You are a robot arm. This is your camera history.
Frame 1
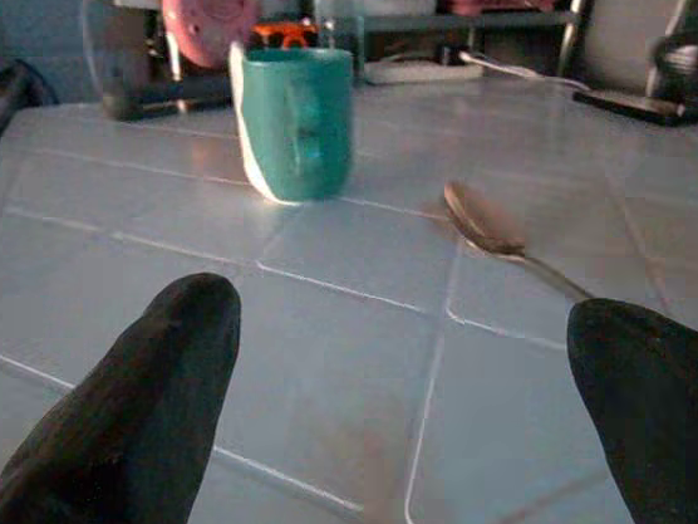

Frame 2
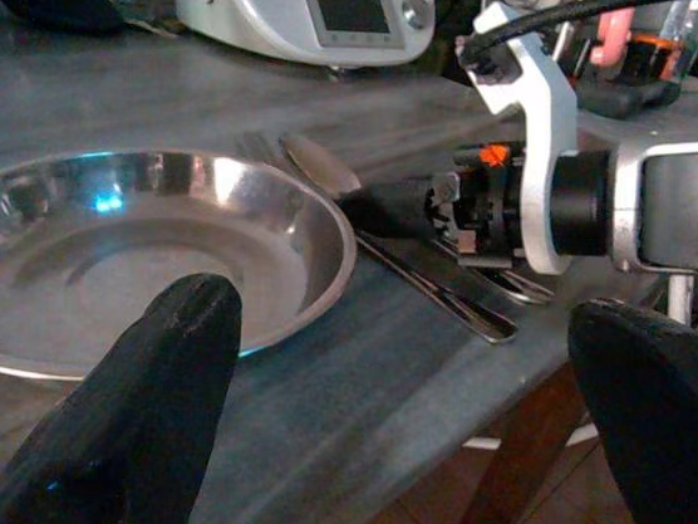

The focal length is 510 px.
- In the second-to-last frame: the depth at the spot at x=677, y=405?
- 67 mm
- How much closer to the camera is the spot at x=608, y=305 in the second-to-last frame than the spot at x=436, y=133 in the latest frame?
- 353 mm
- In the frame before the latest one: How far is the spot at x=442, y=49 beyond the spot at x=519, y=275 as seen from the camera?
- 495 mm
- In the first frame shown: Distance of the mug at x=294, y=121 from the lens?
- 304 mm
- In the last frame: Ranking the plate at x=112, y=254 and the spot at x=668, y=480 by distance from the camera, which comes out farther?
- The plate at x=112, y=254
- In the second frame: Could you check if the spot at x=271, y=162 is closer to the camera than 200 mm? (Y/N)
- N
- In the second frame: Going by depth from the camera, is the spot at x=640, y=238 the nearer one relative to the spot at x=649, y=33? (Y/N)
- Y
